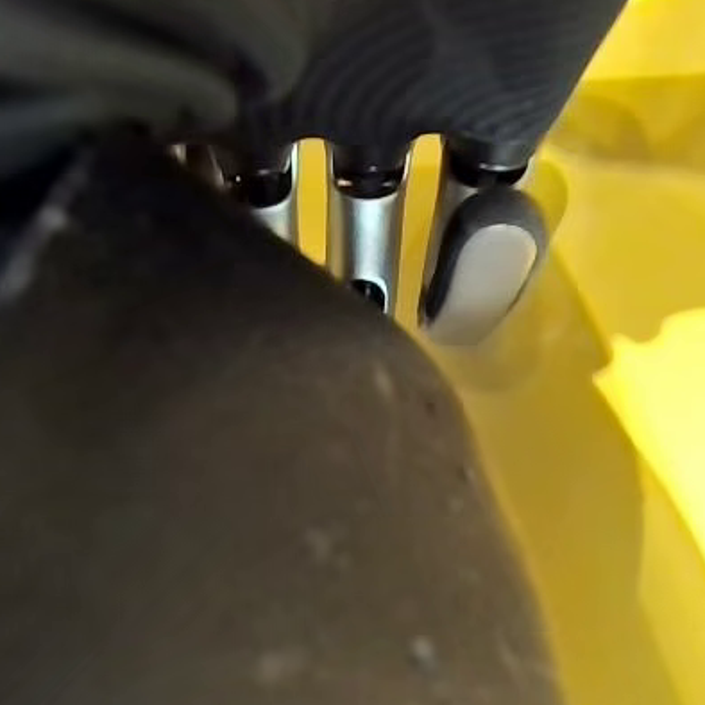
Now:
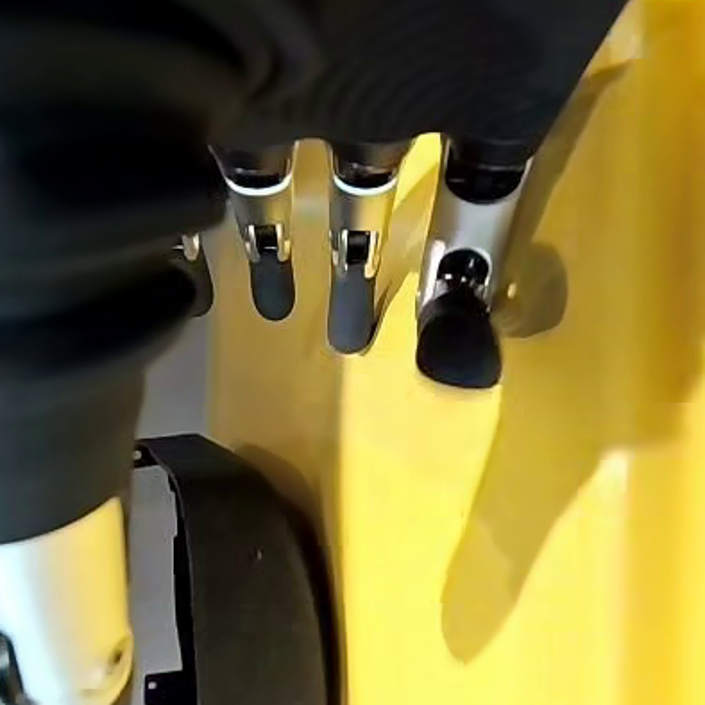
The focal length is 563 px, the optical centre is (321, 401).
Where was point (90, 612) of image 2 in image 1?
moved
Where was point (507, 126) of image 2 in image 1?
on the gripper
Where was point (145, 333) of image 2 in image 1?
on the gripper
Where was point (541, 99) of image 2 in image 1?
on the gripper
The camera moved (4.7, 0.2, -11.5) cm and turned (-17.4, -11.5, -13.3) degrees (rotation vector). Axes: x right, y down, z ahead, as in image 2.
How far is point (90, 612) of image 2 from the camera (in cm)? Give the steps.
Match in image 1: it moved, so can't triangulate
Depth ≈ 7.8 cm
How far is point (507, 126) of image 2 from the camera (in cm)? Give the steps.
Match in image 1: it moves with the camera, so can't triangulate
Depth ≈ 8.4 cm
